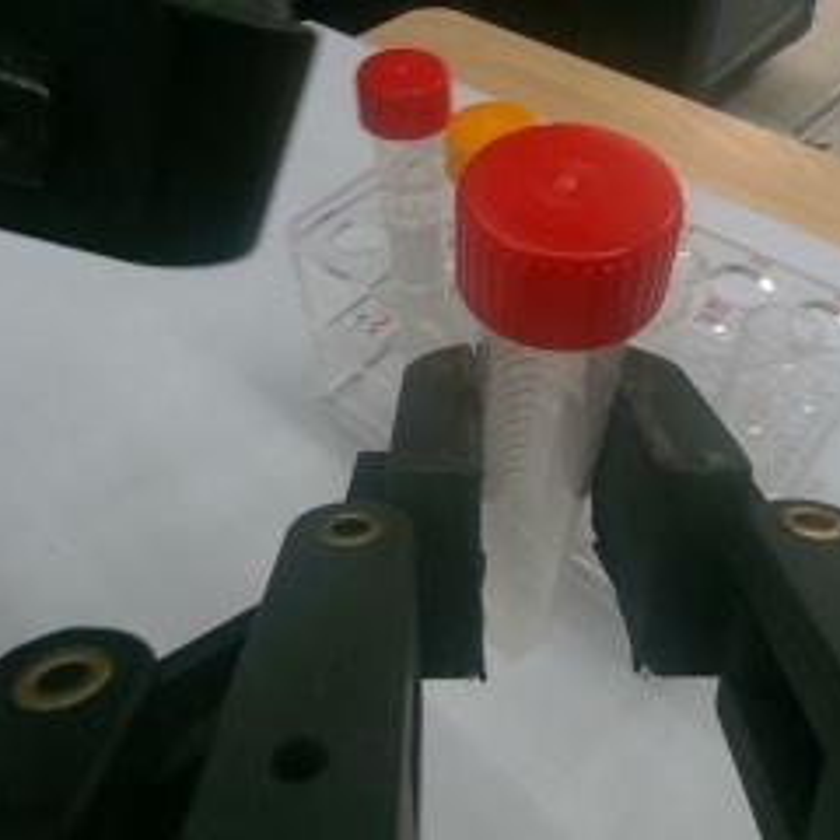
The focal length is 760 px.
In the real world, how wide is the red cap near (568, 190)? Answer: 0.7in
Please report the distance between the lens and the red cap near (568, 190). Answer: 2.4in
